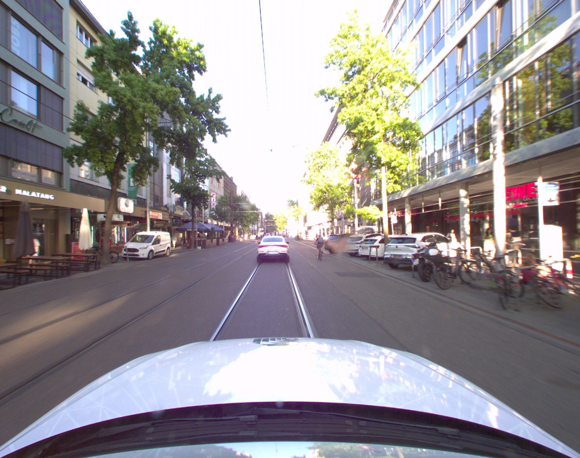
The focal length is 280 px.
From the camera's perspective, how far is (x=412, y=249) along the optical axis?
1205 centimetres

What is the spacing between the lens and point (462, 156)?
48.9 ft

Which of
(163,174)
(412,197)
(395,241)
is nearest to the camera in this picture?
(395,241)

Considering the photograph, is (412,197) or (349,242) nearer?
(349,242)

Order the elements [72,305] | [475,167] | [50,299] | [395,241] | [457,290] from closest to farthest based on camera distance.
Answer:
1. [72,305]
2. [50,299]
3. [457,290]
4. [395,241]
5. [475,167]

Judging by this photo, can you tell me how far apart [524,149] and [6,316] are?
16.2 metres

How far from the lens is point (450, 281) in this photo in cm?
931

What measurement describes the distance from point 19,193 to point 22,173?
4.15 metres

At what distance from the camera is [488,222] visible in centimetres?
2194

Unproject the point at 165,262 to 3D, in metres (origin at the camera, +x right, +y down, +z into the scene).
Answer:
(-7.47, 1.95, 16.22)

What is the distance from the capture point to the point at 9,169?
13125 mm

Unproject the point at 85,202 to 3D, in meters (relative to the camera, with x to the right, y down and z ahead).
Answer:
(-11.70, -1.49, 15.26)

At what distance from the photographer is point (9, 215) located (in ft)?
45.0

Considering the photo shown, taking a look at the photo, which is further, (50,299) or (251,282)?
(251,282)

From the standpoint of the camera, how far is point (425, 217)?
26.9 meters

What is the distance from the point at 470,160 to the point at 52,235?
23.6 metres

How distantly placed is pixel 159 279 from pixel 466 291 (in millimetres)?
9582

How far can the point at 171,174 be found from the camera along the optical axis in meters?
35.0

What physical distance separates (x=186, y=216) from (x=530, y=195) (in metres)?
33.3

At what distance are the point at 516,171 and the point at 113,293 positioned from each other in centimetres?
1595

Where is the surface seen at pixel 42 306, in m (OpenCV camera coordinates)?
(-5.62, 1.72, 5.95)

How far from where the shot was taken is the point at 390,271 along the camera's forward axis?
1233cm

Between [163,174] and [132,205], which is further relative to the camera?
[163,174]
